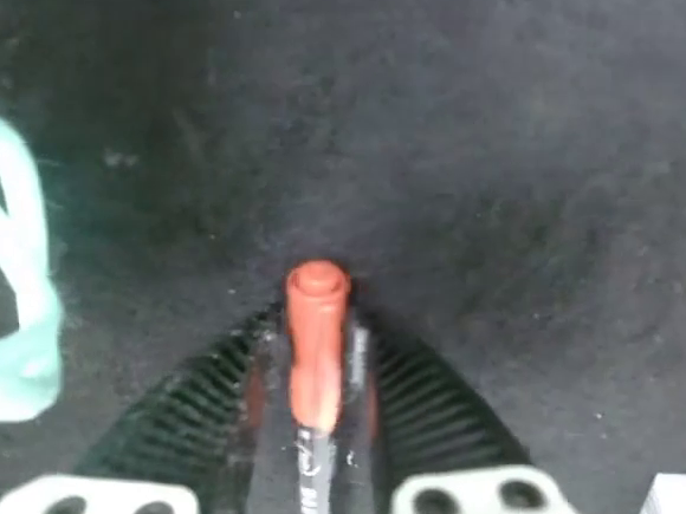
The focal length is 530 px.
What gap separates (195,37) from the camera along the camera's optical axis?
0.288ft

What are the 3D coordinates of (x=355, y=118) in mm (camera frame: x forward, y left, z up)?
(93, -2, 24)

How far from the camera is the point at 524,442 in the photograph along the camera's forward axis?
138 mm

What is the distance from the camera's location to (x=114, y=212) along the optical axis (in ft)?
0.35

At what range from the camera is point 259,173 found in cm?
10.0

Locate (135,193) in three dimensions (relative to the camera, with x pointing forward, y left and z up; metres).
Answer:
(0.104, 0.040, 0.012)

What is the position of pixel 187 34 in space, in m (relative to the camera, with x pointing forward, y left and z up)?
(0.088, 0.025, 0.036)

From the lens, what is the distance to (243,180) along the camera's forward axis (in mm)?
101

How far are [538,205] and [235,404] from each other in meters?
0.07

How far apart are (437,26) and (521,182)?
0.03m

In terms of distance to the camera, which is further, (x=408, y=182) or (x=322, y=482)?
(x=322, y=482)

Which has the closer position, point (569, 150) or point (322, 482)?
point (569, 150)

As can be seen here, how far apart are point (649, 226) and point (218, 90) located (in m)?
0.08

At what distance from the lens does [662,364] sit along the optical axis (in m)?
0.12

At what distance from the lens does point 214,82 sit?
91 millimetres

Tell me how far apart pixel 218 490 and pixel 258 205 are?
51 millimetres

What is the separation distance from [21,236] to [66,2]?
0.05 m

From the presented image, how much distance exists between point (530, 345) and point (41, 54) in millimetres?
111

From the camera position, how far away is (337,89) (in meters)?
0.09

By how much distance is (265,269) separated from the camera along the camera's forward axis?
112 mm
